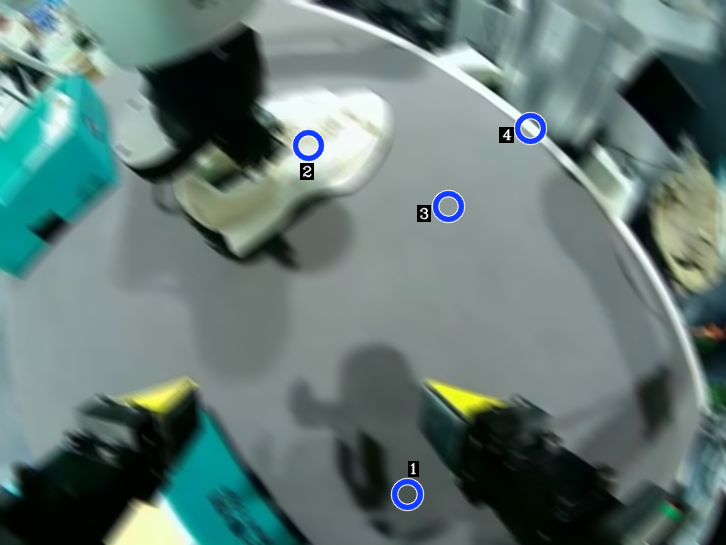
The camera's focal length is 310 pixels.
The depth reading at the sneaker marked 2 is 30 cm.
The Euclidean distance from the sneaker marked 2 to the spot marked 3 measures 18 cm.
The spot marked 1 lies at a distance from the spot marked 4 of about 57 cm.
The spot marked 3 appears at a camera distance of 37 cm.
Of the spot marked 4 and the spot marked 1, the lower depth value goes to the spot marked 1.
